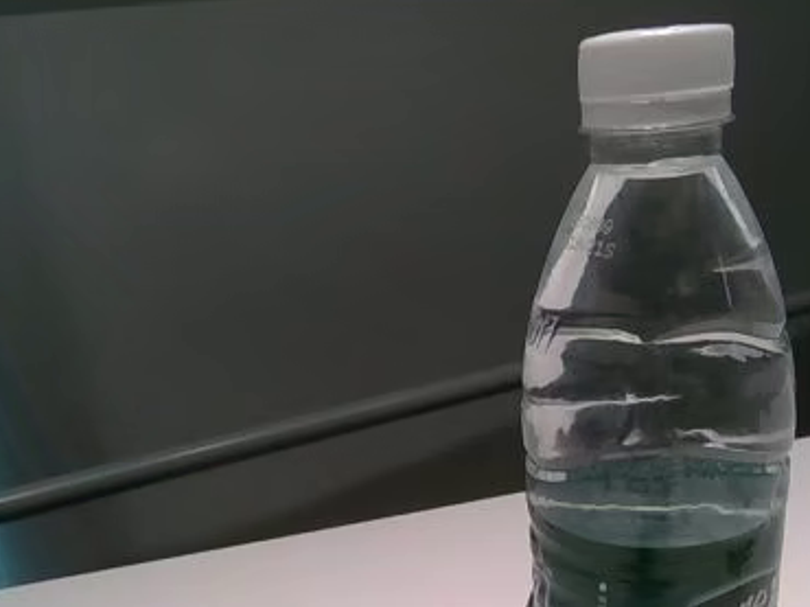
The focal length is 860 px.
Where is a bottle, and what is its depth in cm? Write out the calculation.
Position in the image: (655, 362)
Edges: (524, 434), (791, 434)
Span in the image = 791 - 524 = 267 px
Physical span ≈ 5.5 cm
Distance from the camera = focal length * physical span / span in the image = 860 * 5.5 / 267 = 17.7 cm
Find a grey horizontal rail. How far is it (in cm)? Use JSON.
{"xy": [121, 476], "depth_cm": 65.6}
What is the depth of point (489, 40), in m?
0.75
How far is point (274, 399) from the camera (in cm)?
80.9
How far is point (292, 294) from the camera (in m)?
0.78
